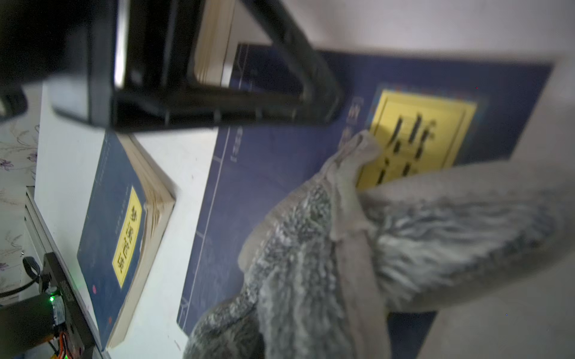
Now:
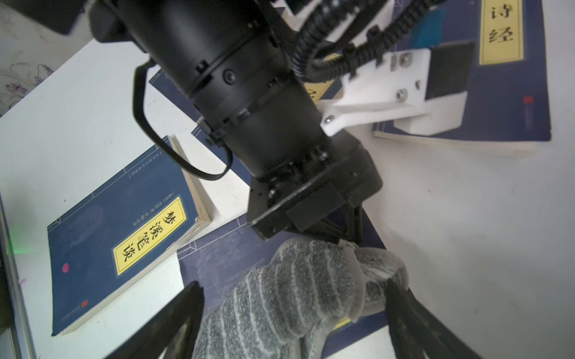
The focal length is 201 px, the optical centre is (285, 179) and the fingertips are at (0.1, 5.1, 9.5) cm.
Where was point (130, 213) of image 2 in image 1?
[110, 221]
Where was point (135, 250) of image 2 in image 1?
[124, 259]
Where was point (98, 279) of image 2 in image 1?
[112, 294]
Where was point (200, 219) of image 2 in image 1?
[152, 204]
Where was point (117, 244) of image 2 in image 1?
[112, 257]
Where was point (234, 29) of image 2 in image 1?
out of view
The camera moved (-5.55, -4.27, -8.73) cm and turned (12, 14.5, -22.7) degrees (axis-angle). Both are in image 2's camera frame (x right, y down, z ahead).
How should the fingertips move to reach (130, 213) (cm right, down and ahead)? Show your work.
In image 1: (110, 221)
Lens distortion: small
Without the rotation = (110, 221) rotated by (-12, -14.5, 22.7) degrees = (-31, 175)
Disparity in x = -31 - 130 = -161 px
Pixels from centre = -31 - 285 = -316 px
Depth = (focal length * move right - pixels from centre * move ahead) / disparity = (201 * (-5.55) - (-316) * (-8.73)) / (-161) = (-1115.55 - 2758.68) / (-161) = -3874.23 / (-161) = 24.1 cm
Right of the camera: about -18.6 cm
Down from the camera: about 3.8 cm
Offset = (right, down, depth) - fingertips = (-18.6, 3.8, 24.1) - (0.1, 5.1, 9.5) = (-18.7, -1.3, 14.6) cm
Between the fingers? no
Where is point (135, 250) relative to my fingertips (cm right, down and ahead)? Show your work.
In image 1: (124, 259)
Lens distortion: small
Without the rotation = (124, 259) rotated by (-12, -14.5, 22.7) degrees = (-48, 233)
Disparity in x = -48 - 135 = -183 px
Pixels from centre = -48 - 285 = -333 px
Depth = (focal length * move right - pixels from centre * move ahead) / disparity = (201 * (-5.55) - (-333) * (-8.73)) / (-183) = (-1115.55 - 2907.09) / (-183) = -4022.64 / (-183) = 22.0 cm
Right of the camera: about -16.4 cm
Down from the camera: about 7.3 cm
Offset = (right, down, depth) - fingertips = (-16.4, 7.3, 22.0) - (0.1, 5.1, 9.5) = (-16.5, 2.2, 12.5) cm
Between the fingers? no
